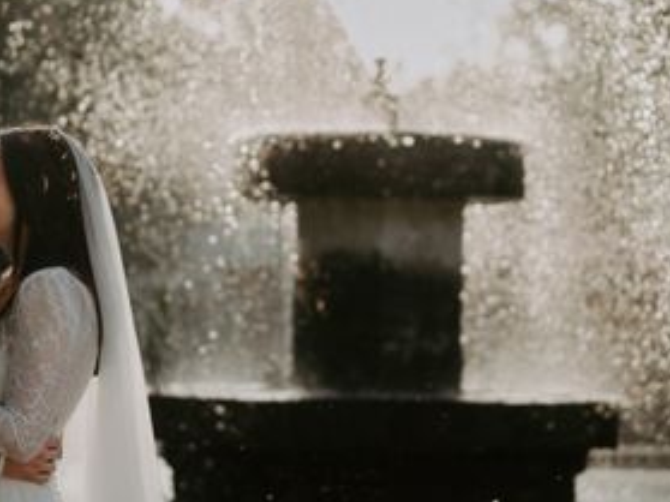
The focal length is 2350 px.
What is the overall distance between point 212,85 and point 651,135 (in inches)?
218

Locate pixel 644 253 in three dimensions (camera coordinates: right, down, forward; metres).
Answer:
(3.31, 0.03, 25.13)

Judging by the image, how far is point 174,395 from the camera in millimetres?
12302

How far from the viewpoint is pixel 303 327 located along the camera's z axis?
1369 cm

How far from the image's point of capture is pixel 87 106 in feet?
114

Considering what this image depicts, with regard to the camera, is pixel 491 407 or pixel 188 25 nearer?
pixel 491 407

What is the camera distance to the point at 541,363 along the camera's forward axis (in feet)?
81.3

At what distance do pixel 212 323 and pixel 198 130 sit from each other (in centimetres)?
354

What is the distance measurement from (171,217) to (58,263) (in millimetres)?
27106

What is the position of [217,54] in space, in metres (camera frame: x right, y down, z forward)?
(-1.41, -2.36, 28.09)

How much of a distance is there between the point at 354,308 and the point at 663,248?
12.4 metres

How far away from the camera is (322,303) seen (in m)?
13.6

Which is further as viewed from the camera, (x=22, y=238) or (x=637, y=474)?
(x=637, y=474)

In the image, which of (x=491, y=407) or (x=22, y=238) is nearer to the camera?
(x=22, y=238)

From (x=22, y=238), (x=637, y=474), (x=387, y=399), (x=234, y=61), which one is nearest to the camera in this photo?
(x=22, y=238)

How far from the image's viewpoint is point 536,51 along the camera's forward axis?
4043 centimetres

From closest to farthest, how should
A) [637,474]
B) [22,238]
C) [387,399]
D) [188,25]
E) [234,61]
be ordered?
[22,238], [387,399], [637,474], [234,61], [188,25]

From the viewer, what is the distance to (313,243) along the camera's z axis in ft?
44.2

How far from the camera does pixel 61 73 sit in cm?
3489

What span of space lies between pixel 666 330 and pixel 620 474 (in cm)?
604

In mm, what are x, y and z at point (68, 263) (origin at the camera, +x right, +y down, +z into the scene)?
(-559, 25, 4932)

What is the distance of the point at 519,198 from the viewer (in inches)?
529

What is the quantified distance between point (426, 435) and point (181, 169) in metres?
19.5
